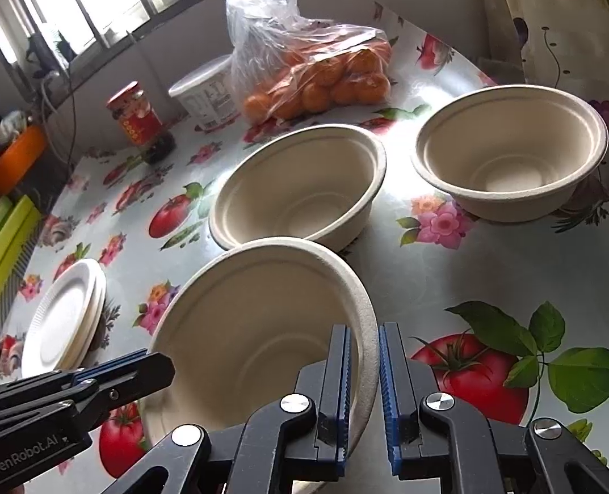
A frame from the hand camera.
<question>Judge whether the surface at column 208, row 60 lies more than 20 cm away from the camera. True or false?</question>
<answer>true</answer>
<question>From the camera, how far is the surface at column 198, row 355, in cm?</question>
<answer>18.4 cm</answer>
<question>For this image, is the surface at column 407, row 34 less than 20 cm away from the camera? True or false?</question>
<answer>false</answer>
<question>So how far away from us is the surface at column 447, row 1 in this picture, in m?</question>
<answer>0.494 m</answer>
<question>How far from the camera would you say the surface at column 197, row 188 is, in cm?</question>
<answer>40.3 cm</answer>
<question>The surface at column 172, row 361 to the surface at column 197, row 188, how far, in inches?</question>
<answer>10.6 in</answer>
